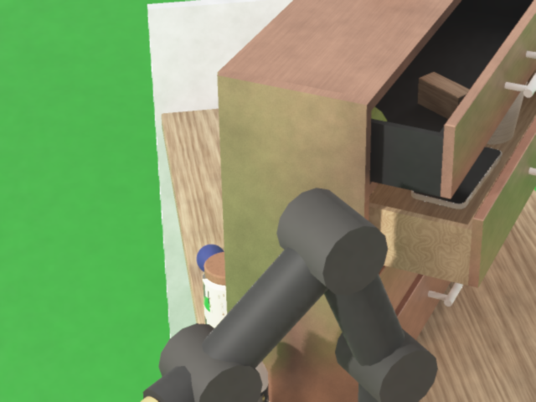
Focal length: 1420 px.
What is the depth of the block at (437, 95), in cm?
165.7
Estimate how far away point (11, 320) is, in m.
3.094
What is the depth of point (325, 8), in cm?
172.8
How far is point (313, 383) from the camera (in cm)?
175.8
